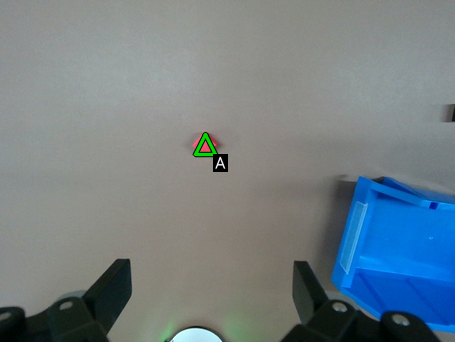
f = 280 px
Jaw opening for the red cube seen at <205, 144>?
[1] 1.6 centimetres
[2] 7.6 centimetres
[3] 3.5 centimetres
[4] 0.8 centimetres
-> [3]
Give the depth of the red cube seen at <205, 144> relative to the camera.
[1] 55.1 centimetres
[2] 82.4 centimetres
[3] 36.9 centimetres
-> [1]
